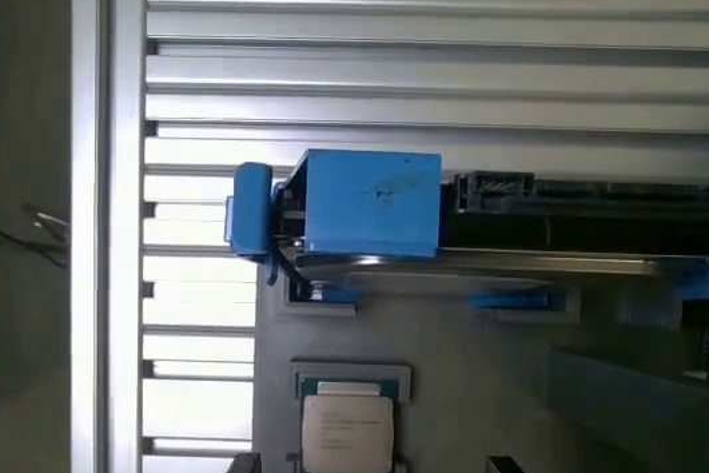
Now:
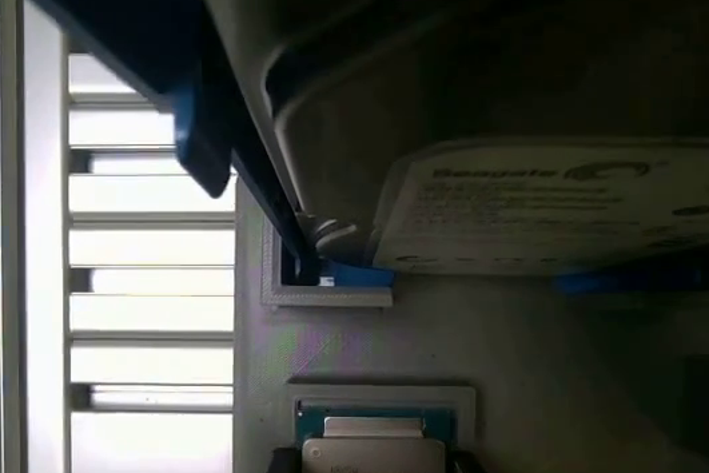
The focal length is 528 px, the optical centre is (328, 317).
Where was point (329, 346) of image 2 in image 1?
[317, 338]
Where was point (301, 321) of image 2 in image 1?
[300, 321]
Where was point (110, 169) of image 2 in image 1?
[171, 214]
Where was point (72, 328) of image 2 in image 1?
[144, 321]
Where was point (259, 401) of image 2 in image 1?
[271, 372]
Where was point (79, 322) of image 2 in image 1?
[148, 318]
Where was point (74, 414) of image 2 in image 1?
[144, 380]
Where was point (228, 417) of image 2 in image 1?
[250, 384]
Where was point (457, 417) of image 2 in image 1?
[399, 384]
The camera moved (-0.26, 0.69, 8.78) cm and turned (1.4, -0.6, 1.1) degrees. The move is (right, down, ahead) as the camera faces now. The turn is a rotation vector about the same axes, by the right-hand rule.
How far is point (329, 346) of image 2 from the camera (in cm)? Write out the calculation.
In image 1: (317, 338)
Lens distortion: small
Corrected for the turn = (317, 338) rotated by (-1.4, 0.6, -1.1) degrees = (323, 351)
Shift in x = 323 - 329 = -6 px, too small to triangulate
Estimated depth ≈ 16.8 cm
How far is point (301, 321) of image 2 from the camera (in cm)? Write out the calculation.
In image 1: (300, 321)
Lens distortion: small
Corrected for the turn = (300, 321) rotated by (-1.4, 0.6, -1.1) degrees = (306, 334)
Shift in y = 334 - 321 = 13 px
Pixels from centre = 334 - 317 = 17 px
Depth = (focal length · move down - pixels from centre · move ahead) / shift = (528 · 0.69 - 17 · 8.78) / 13 = (364.32 - 149.26) / 13 = 215.06 / 13 = 16.5 cm
